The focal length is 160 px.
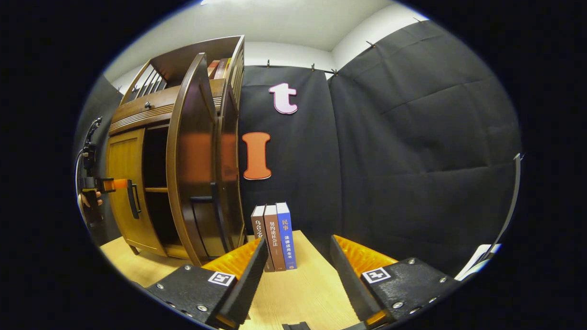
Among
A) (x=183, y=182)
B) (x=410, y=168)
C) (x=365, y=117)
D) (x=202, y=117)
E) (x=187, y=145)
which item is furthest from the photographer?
(x=365, y=117)

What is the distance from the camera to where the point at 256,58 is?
1477 millimetres

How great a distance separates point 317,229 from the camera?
93.9 centimetres

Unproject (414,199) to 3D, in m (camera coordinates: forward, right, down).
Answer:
(0.505, 0.538, 0.172)

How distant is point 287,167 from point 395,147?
0.64 metres

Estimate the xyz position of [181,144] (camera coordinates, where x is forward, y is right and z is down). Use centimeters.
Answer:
(12.8, -11.7, -2.5)

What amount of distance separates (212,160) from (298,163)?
0.68m

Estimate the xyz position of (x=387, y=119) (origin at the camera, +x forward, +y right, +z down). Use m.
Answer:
(0.645, 0.484, -0.267)

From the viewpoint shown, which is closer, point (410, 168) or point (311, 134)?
point (410, 168)

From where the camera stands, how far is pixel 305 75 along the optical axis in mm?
1052

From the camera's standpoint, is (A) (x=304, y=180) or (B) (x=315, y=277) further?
(A) (x=304, y=180)

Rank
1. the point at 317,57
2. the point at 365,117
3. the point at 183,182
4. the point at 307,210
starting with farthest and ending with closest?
1. the point at 317,57
2. the point at 307,210
3. the point at 365,117
4. the point at 183,182

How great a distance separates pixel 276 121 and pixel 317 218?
770 mm

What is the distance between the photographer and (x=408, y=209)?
527 mm

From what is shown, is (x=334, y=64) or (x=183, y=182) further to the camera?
(x=334, y=64)

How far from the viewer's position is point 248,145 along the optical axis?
90.6 centimetres

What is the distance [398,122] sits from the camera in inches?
22.99

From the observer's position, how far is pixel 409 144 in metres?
0.54

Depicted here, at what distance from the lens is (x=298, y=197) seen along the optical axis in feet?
3.11

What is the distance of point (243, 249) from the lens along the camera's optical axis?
11.1 cm

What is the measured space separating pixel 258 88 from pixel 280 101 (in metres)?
0.21

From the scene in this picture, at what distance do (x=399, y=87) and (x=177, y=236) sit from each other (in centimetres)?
137.5

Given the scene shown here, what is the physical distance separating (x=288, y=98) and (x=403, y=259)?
1.33 m
